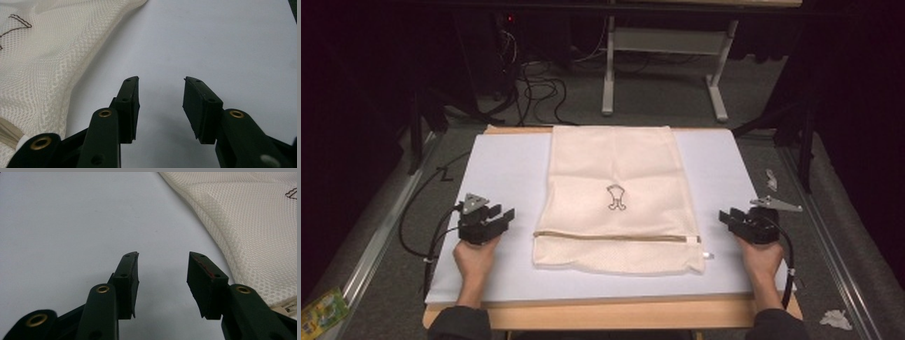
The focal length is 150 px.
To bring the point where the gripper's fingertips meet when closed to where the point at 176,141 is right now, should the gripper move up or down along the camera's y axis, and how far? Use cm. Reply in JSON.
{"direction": "down", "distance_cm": 3.7}

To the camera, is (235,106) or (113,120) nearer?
(113,120)

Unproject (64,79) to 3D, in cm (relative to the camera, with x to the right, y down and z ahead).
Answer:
(-7.3, -0.3, 13.3)

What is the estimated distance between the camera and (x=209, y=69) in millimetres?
148

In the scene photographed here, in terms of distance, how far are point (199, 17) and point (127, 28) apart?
0.309 ft

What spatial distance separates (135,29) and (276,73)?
159 millimetres

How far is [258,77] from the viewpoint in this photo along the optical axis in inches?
5.38

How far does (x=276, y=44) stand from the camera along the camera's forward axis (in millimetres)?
155

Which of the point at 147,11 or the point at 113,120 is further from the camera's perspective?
the point at 147,11

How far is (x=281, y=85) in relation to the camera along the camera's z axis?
0.424 feet

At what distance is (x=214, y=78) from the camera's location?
5.60 inches

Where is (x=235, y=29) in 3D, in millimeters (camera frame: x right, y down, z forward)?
(101, -64, 176)

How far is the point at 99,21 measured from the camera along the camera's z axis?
0.575 feet

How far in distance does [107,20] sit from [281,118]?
0.624ft

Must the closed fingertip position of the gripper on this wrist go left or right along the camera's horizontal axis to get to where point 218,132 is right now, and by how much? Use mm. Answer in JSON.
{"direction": "right", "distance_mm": 25}

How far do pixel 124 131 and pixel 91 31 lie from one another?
0.130 meters

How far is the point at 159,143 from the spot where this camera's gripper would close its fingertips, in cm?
3.9

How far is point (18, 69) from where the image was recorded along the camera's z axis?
0.177m

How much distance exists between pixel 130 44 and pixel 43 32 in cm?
14.4

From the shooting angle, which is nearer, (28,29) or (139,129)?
(139,129)

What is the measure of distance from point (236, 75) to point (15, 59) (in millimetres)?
262

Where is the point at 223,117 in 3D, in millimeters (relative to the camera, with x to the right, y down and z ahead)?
(33, 15, 68)

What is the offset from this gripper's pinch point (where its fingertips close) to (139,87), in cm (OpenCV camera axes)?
(-1.7, -0.3, 3.5)

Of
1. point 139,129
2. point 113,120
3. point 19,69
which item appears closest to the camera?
point 113,120

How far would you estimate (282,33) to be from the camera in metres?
0.162

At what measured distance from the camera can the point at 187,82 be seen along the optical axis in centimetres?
9.6

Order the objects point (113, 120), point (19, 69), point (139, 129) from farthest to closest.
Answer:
point (19, 69), point (139, 129), point (113, 120)
